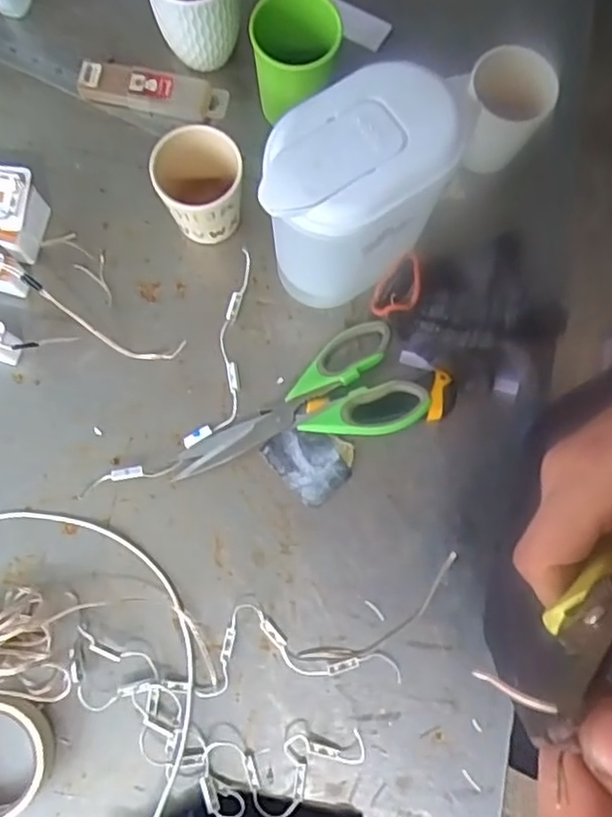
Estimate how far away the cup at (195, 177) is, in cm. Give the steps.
Edges: (199, 124), (199, 244)
Real size ≈ 10.1 cm
Size in the image = 244 − 124 = 120 px
Focal length ≈ 650 px
Distance from the camera = focal length × real size / size in the image = 650 × 10.1 / 120 = 54.7 cm
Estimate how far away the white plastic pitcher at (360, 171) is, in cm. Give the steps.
Edges: (357, 69), (357, 296)
Real size ≈ 17.3 cm
Size in the image = 296 − 69 = 227 px
Distance from the camera = focal length × real size / size in the image = 650 × 17.3 / 227 = 49.5 cm
